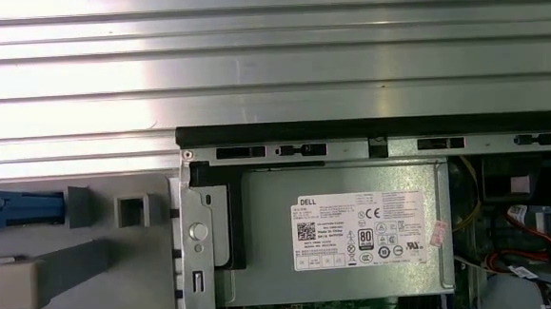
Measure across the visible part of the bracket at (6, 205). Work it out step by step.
Real size ≈ 2.4 cm
Edge pixels: (6, 191), (6, 226)
Apparent size = 226 - 191 = 35 px
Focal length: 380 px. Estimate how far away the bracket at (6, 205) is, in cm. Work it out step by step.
Distance = focal length * real size / apparent size = 380 * 2.4 / 35 = 26.1 cm
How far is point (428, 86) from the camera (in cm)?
37.9
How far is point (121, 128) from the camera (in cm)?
37.2
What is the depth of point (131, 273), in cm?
36.3
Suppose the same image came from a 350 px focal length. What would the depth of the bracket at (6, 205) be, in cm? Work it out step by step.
Distance = focal length * real size / apparent size = 350 * 2.4 / 35 = 24.0 cm
